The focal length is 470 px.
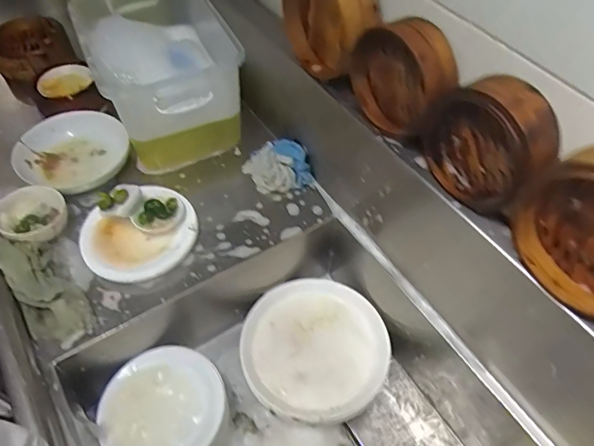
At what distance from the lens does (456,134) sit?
583 millimetres

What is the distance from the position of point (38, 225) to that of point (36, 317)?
170 millimetres

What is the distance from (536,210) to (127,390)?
2.106 feet

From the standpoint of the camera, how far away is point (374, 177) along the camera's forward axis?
868 mm

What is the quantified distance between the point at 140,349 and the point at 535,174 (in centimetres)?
64.7

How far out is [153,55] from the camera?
3.369ft

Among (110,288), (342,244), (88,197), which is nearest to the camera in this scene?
(110,288)

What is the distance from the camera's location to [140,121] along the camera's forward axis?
0.837 meters

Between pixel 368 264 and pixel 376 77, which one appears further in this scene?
pixel 368 264

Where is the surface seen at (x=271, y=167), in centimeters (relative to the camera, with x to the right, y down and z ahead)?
(-4.7, -10.6, 89.8)

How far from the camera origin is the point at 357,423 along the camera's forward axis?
83.7cm

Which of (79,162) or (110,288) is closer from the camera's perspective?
(110,288)

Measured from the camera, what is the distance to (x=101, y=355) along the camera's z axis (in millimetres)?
738

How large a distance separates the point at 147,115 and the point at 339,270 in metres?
0.495

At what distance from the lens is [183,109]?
82.8 cm

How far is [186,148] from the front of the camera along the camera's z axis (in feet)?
3.025

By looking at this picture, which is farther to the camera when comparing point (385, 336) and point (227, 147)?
point (227, 147)

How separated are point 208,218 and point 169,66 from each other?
0.439 meters

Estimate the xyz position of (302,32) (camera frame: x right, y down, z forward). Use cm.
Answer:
(0.9, -30.5, 76.2)

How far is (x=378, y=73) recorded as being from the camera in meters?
0.668

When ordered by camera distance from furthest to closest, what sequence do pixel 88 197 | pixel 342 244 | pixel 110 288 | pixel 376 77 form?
pixel 342 244 → pixel 88 197 → pixel 110 288 → pixel 376 77

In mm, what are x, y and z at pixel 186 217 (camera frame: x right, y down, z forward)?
(-189, -10, 816)

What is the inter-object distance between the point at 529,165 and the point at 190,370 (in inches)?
23.00
